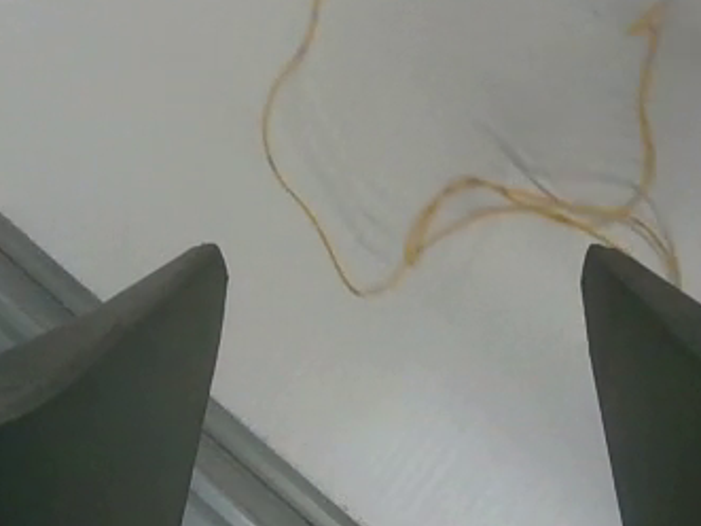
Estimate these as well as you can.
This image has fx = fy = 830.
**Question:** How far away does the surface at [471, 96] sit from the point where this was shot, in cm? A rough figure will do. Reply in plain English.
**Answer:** The surface at [471, 96] appears at a camera distance of 28 cm.

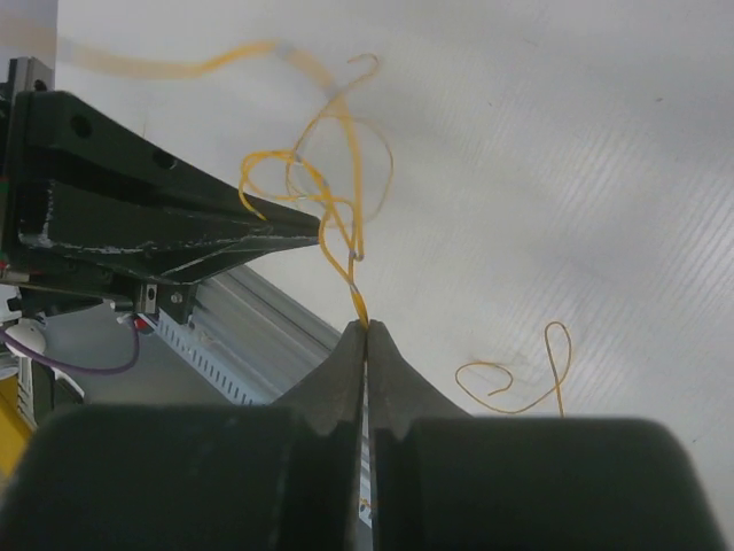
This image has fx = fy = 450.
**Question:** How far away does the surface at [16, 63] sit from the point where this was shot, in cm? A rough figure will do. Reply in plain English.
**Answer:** The surface at [16, 63] appears at a camera distance of 15 cm.

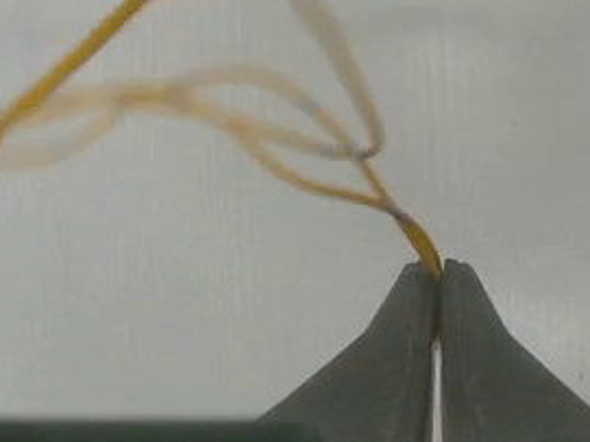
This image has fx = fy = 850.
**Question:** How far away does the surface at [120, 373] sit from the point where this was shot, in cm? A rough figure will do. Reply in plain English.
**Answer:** The surface at [120, 373] appears at a camera distance of 37 cm.

